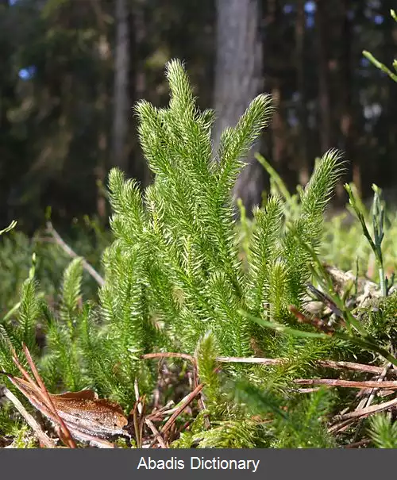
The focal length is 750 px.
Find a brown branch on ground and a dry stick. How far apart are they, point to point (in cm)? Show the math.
Brown branch on ground: pixel (74, 254), depth ≈ 49.0 cm
Dry stick: pixel (275, 362), depth ≈ 33.0 cm
Difference across the image ≈ 12.3 cm
Depth difference = 49.0 - 33.0 = 16.0 cm
Distance = √(difference across the image² + depth difference²) = √(12.3² + 16.0²) = 20.2 cm
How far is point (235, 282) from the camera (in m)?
0.344
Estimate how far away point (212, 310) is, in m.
0.343
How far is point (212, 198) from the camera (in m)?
0.340
